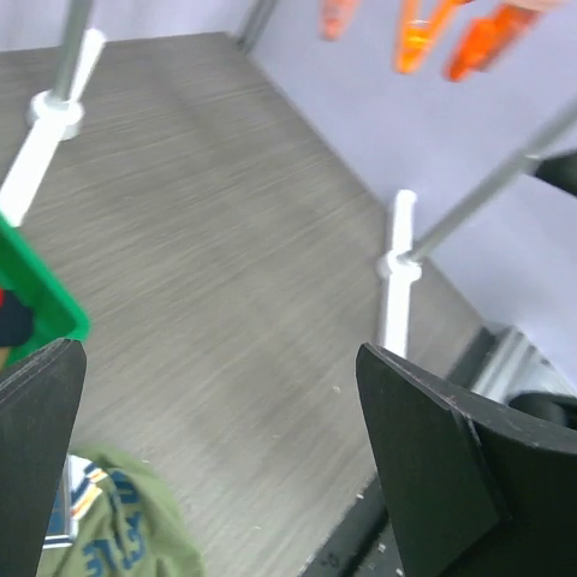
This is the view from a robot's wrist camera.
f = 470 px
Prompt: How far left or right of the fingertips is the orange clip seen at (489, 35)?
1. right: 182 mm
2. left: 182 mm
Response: 1

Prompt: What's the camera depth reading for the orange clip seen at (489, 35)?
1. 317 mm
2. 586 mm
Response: 1

